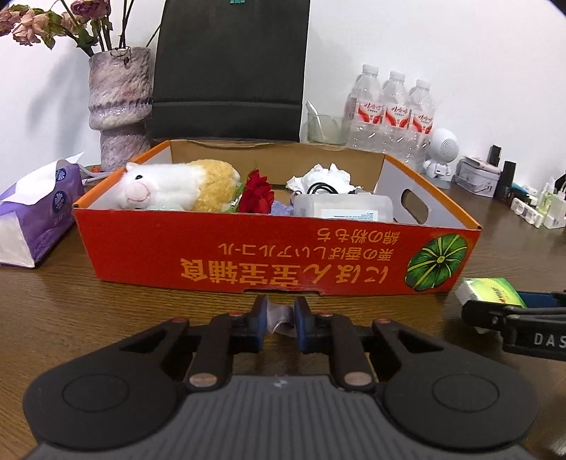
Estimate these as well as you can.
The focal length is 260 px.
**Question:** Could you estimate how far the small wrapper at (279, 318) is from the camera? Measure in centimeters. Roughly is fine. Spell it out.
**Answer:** Fifteen centimetres

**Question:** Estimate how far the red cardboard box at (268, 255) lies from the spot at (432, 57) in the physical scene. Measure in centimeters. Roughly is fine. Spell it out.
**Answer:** Sixty centimetres

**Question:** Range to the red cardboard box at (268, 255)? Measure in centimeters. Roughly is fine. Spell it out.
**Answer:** Eighteen centimetres

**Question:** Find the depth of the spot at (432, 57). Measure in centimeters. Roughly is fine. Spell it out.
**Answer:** Forty-two centimetres

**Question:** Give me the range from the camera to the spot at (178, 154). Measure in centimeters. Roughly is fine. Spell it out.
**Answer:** Thirty-five centimetres

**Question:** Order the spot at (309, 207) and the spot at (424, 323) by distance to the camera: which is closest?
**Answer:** The spot at (424, 323)

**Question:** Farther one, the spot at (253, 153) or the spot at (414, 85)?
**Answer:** The spot at (414, 85)

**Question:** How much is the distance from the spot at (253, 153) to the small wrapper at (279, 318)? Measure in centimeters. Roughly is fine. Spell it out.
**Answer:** Twenty-seven centimetres

